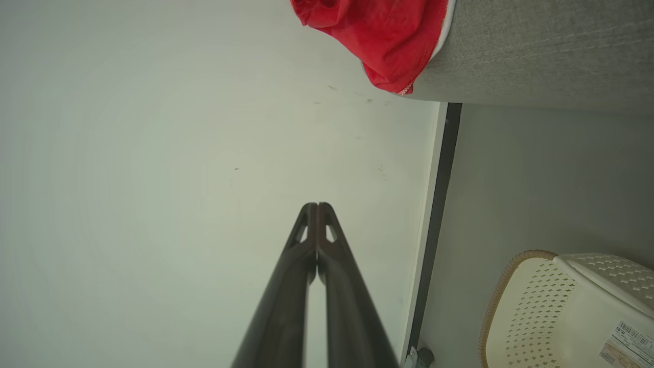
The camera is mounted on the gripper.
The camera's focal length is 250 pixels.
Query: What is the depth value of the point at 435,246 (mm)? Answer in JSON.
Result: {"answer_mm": 781}
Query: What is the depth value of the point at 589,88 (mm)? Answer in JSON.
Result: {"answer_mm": 137}
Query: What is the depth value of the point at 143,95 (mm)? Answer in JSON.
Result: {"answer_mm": 531}
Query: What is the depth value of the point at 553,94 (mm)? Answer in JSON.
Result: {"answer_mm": 165}
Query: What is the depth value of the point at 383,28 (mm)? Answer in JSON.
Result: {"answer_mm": 201}
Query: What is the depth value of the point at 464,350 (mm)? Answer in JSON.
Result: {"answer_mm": 692}
